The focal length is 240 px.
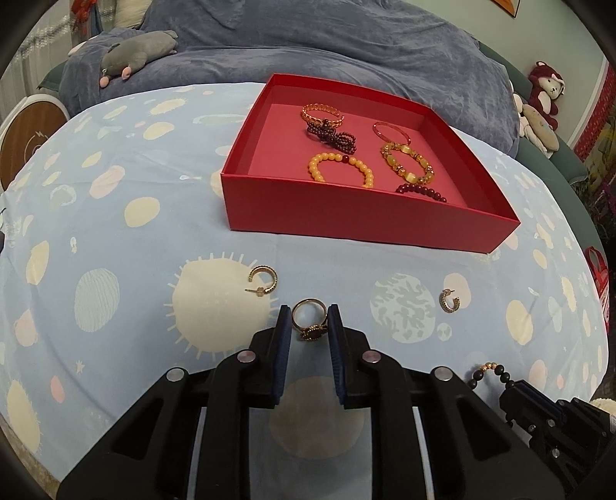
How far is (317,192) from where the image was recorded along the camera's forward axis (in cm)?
13.0

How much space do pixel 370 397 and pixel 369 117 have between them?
351mm

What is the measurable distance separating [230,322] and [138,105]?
1.399 feet

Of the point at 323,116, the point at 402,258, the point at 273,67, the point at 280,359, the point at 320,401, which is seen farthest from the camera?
the point at 273,67

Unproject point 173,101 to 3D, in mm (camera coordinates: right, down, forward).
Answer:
(-223, -246, 287)

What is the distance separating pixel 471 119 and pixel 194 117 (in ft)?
3.466

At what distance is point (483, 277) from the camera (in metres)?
0.172

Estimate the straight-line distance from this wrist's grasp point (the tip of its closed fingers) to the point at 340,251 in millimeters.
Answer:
52

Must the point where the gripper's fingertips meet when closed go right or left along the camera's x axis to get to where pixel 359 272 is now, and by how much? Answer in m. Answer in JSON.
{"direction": "right", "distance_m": 0.035}

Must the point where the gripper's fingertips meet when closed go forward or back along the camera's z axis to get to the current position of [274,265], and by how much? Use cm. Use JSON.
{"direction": "forward", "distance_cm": 1.9}

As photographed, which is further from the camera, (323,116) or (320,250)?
(323,116)

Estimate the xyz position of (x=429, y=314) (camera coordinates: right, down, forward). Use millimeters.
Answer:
(83, 45, 144)

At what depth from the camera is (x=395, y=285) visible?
0.154m

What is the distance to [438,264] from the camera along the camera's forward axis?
17.1cm

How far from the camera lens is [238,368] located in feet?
0.235

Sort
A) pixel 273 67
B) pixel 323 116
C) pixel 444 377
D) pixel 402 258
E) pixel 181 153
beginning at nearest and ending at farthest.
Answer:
pixel 444 377, pixel 402 258, pixel 181 153, pixel 323 116, pixel 273 67

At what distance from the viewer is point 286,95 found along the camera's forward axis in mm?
280

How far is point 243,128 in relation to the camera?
152 mm

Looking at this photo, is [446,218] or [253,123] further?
[253,123]

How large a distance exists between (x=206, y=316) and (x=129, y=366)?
6.1cm

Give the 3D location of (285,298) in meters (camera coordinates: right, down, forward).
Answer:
(-0.014, 0.029, 0.139)

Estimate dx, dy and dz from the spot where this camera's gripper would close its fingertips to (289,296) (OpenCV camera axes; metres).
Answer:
(-0.011, -0.007, 0.009)

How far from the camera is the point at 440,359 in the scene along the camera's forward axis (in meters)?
0.127

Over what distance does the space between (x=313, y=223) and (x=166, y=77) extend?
3.020 ft

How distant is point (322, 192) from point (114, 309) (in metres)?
0.152

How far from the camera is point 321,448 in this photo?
0.300 feet

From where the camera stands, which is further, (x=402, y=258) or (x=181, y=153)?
(x=181, y=153)
